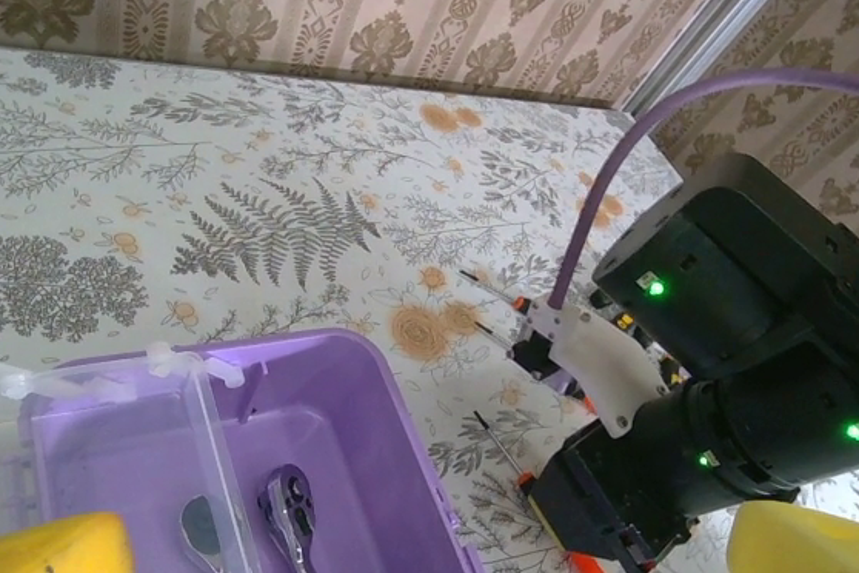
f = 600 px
Which side of the image centre has room free of the ratchet wrench seen at 297,541, right or left?
A: right
B: left
Answer:
A
Facing the lens head-on, would the ratchet wrench seen at 297,541 be off to your left or right?
A: right
B: left
Answer:
A
